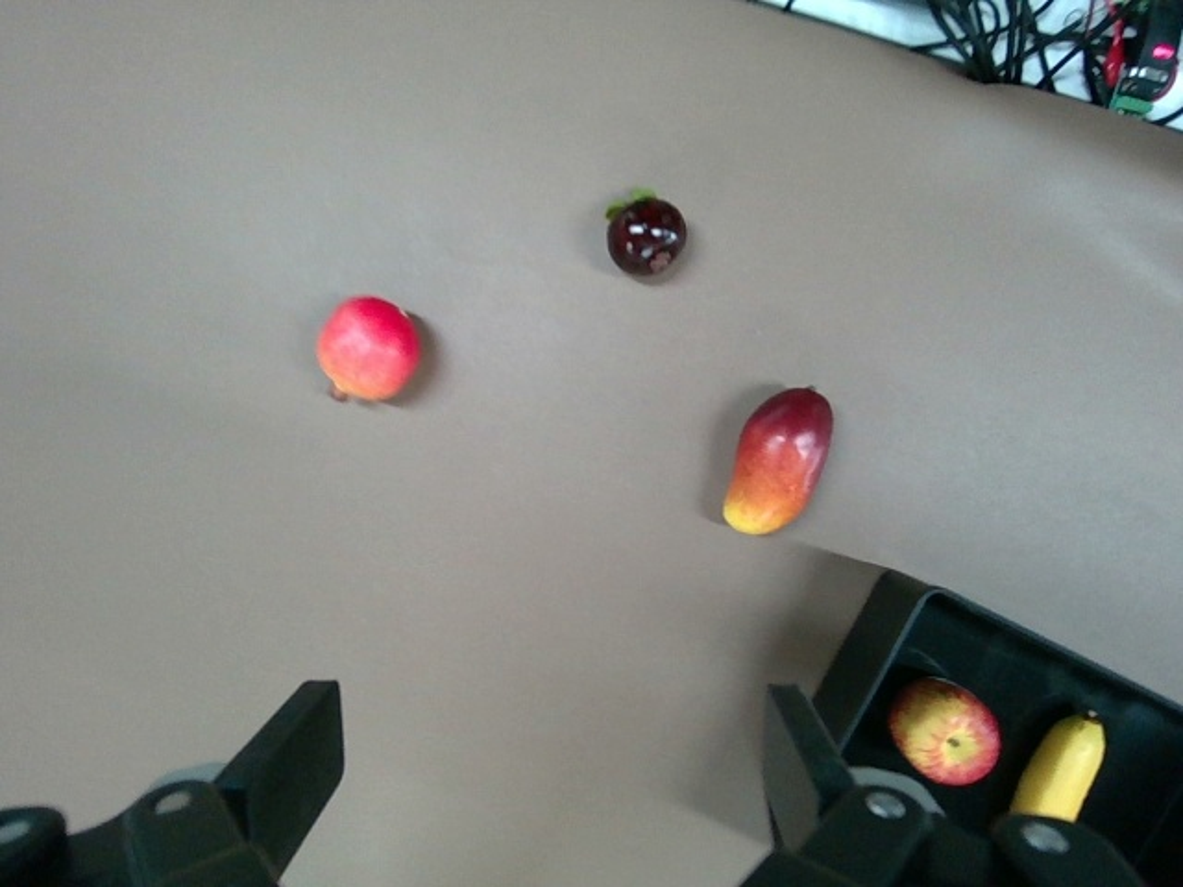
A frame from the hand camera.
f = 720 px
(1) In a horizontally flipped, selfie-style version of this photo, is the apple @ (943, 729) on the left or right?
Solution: Left.
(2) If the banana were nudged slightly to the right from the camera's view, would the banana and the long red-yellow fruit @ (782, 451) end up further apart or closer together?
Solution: Further apart.
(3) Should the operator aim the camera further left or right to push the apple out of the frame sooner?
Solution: Left.
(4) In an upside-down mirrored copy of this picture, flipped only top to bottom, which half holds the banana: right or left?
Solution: Right.
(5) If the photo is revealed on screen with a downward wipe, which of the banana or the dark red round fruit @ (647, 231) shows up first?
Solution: The dark red round fruit.
